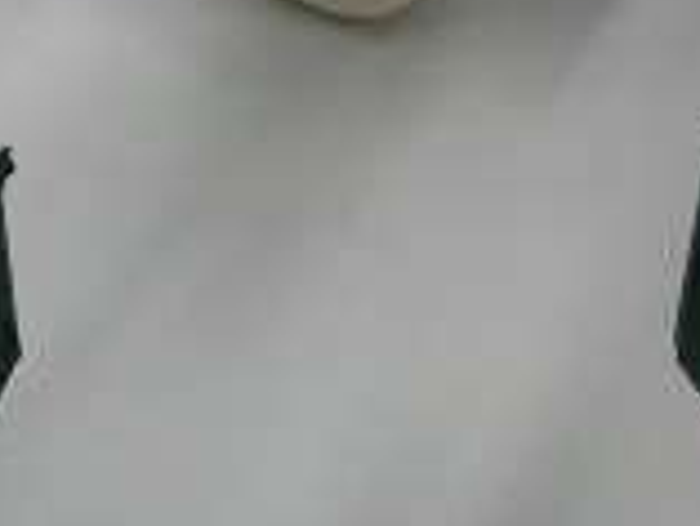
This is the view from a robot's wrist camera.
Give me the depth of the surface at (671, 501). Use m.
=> 0.215 m
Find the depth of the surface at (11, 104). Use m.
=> 0.274 m
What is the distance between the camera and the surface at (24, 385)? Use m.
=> 0.217 m
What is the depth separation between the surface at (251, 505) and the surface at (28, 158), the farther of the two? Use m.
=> 0.057 m
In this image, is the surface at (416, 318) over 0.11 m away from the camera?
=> yes
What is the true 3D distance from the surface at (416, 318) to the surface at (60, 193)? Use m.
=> 0.100 m
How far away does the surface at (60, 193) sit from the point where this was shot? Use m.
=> 0.254 m
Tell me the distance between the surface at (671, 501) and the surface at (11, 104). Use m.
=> 0.203 m
